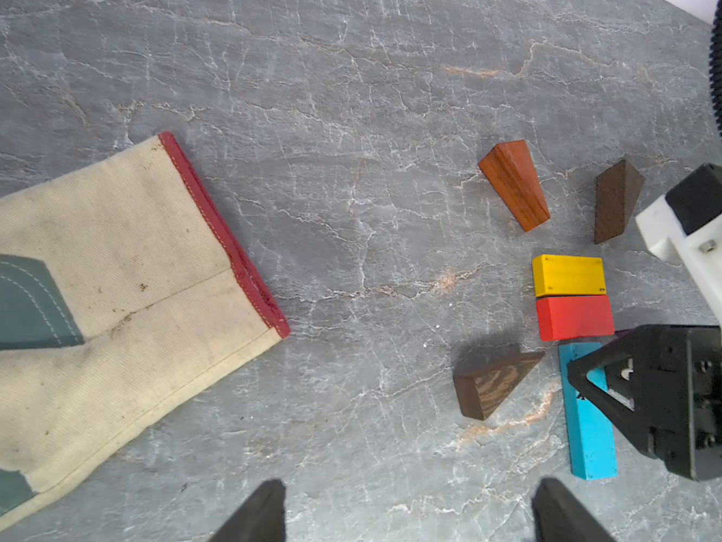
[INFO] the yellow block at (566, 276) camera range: 282 millimeters
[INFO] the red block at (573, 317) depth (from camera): 277 millimeters
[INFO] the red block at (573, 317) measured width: 30 millimeters
